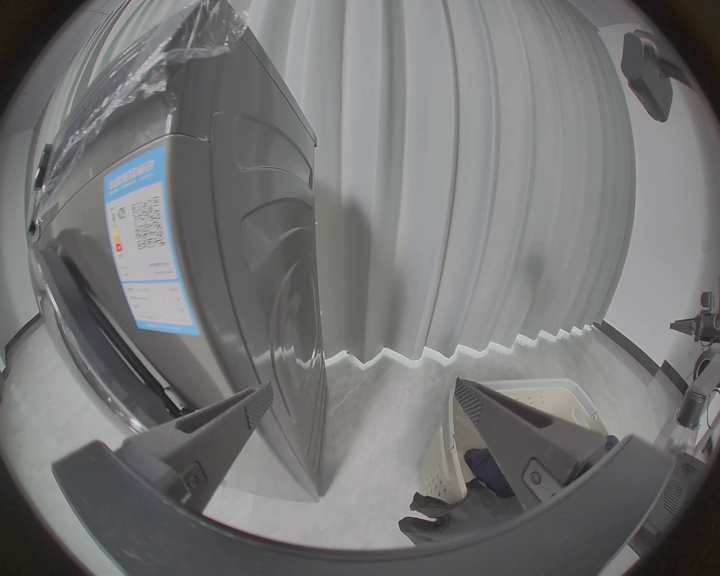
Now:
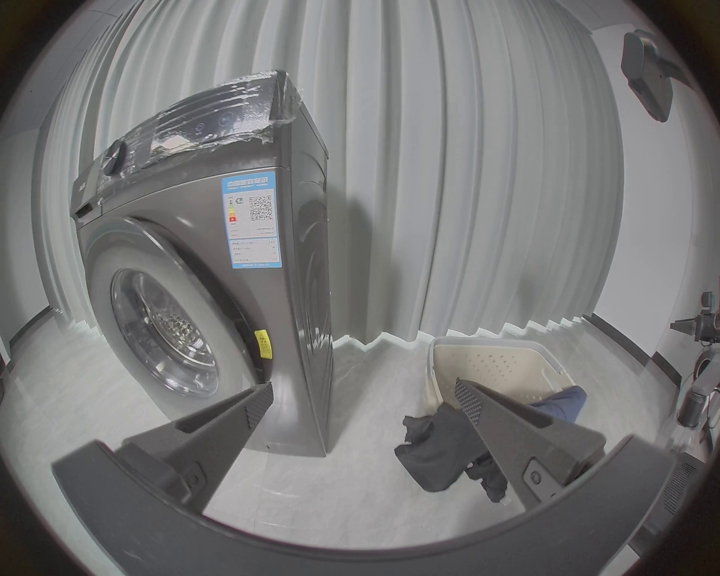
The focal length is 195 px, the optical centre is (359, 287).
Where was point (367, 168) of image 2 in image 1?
[366, 160]
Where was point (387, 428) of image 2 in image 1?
[389, 467]
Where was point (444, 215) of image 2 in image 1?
[456, 217]
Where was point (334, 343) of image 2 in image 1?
[328, 361]
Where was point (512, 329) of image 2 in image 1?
[523, 341]
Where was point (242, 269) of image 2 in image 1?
[149, 331]
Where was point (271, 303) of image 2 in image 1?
[205, 382]
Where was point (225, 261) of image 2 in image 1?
[129, 317]
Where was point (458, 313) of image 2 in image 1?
[469, 327]
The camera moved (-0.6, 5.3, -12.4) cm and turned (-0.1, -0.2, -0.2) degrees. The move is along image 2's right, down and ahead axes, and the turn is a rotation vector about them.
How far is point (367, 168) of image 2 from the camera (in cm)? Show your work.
Same point in image 1: (366, 160)
Lens distortion: too large to triangulate
Depth ≈ 65.8 cm
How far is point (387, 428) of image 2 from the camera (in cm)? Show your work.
Same point in image 1: (389, 467)
Lens distortion: too large to triangulate
Depth ≈ 57.6 cm
